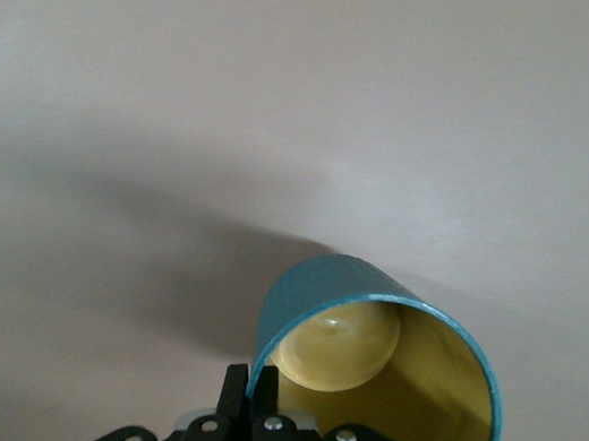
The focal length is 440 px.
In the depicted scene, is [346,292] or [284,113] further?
[284,113]

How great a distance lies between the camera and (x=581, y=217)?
26.6 cm

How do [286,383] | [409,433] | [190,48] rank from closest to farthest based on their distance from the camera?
[409,433] → [286,383] → [190,48]

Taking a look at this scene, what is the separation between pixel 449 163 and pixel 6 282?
0.916 ft

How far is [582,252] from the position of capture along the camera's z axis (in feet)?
0.876

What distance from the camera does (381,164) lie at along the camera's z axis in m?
0.262

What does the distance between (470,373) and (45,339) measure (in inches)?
9.60

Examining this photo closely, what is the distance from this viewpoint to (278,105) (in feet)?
0.852

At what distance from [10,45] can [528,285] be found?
0.342m

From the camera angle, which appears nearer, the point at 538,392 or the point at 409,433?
the point at 409,433

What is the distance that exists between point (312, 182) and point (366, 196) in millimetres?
33

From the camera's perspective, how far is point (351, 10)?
0.258m

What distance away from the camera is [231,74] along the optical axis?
0.258 m

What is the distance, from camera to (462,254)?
10.48 inches

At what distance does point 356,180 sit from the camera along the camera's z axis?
0.263 metres

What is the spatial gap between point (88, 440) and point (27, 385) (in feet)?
0.171

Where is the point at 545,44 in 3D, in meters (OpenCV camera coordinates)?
(0.147, -0.103, 0.261)

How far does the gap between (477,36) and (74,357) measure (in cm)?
31.2

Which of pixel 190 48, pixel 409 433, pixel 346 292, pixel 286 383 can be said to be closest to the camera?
pixel 346 292

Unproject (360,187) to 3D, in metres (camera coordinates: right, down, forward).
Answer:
(0.039, -0.020, 0.263)

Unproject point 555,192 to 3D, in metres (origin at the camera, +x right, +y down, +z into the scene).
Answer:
(0.156, -0.017, 0.265)

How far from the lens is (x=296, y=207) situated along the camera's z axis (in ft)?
0.863

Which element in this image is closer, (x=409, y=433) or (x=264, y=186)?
(x=409, y=433)
